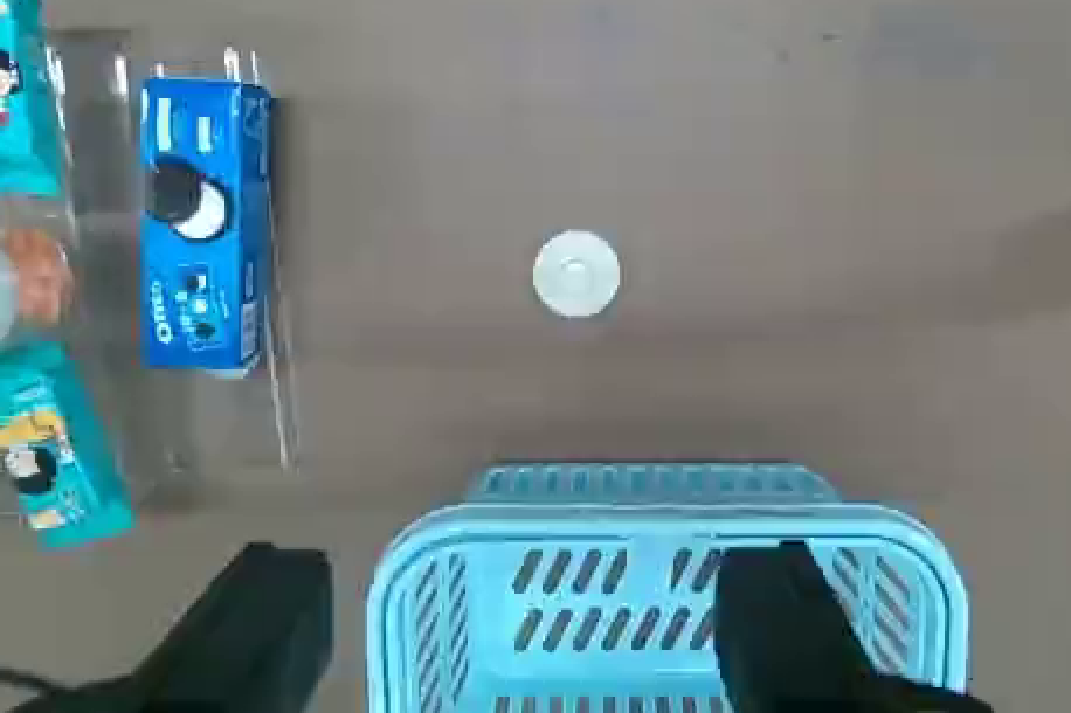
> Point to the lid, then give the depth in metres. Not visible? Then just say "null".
(581, 274), 0.63 m
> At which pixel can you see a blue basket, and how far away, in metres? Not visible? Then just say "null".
(667, 653), 0.67 m
